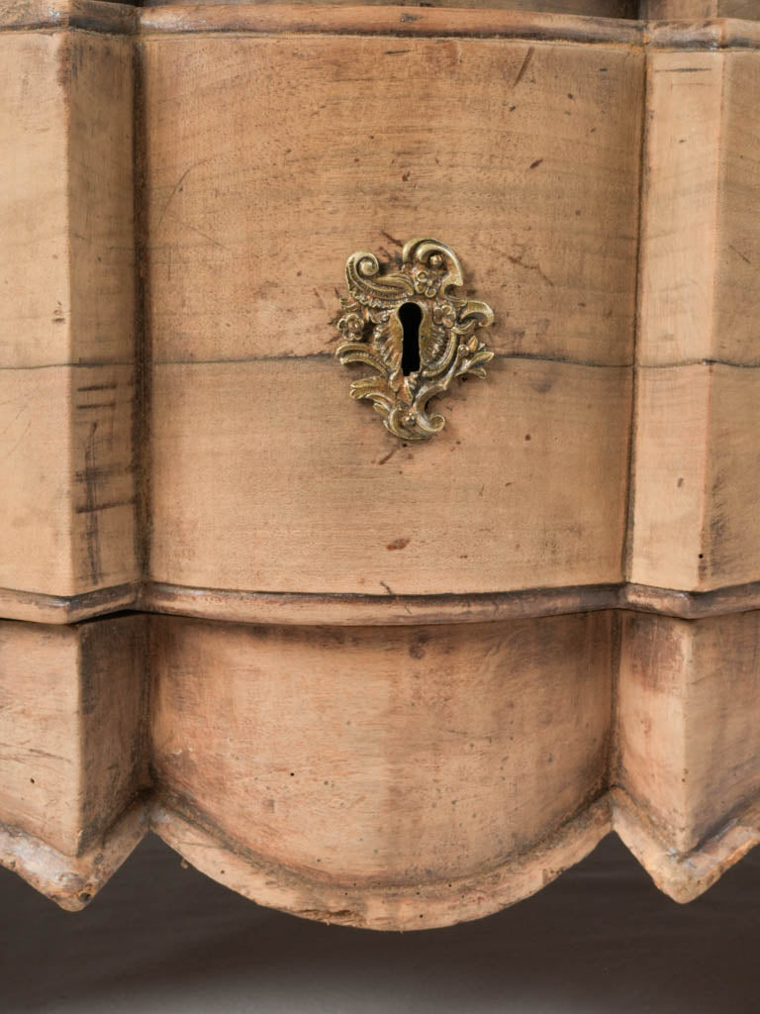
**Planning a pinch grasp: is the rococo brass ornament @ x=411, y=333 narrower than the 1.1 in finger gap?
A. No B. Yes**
A

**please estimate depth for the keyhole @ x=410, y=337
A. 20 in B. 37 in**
B

